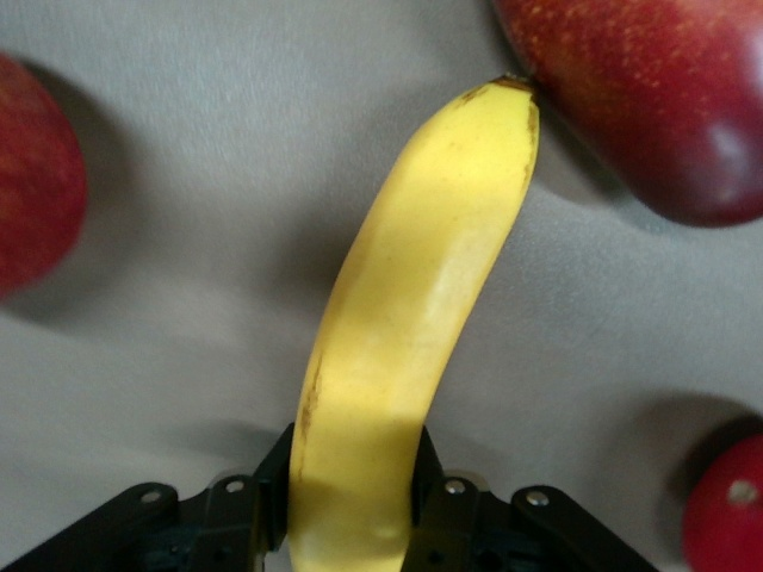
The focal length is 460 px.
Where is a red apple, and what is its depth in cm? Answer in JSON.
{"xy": [724, 507], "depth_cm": 14.9}
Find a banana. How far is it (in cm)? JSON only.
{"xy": [438, 223], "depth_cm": 11.1}
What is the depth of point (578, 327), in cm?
16.1
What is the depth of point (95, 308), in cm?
14.3
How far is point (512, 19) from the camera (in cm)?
11.3
